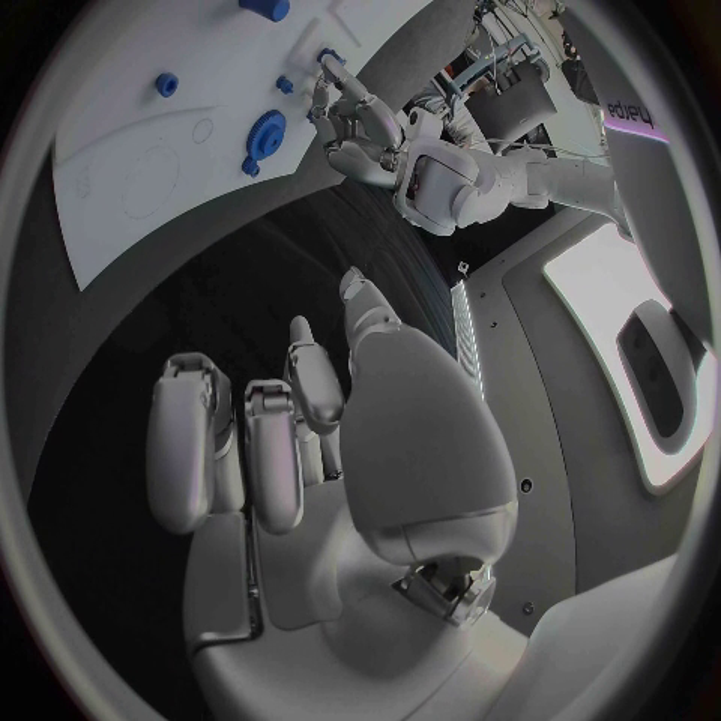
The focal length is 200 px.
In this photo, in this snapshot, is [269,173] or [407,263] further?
[407,263]

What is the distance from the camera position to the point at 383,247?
1.61m

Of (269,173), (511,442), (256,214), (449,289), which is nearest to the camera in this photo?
(269,173)

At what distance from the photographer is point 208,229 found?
243mm

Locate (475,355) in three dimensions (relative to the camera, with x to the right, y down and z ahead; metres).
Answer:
(1.304, -0.043, 1.957)

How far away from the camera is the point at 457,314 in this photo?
255.2 centimetres

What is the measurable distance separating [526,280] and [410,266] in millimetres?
1480

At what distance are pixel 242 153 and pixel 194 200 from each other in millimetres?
77

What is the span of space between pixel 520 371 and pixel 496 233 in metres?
1.91

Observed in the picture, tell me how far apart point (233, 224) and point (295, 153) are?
0.15m

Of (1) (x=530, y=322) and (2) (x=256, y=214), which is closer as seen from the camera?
(2) (x=256, y=214)

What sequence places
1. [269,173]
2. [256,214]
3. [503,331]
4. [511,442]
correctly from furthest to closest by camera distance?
[503,331] → [511,442] → [256,214] → [269,173]

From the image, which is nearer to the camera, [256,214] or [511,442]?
[256,214]

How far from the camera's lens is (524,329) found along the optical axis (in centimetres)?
158.6

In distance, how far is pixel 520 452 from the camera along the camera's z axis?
3.770ft

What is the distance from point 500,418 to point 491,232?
226.9 centimetres

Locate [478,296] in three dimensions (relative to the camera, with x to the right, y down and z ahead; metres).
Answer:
(1.684, -0.690, 2.400)

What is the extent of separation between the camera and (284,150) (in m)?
0.26

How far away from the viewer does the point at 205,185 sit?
6.66 inches

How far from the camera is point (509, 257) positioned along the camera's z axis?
224.0 centimetres

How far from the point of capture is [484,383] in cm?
169.7

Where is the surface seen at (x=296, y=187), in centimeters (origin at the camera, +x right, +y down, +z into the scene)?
(-14.5, -34.9, 42.8)

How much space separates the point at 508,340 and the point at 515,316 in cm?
28.4
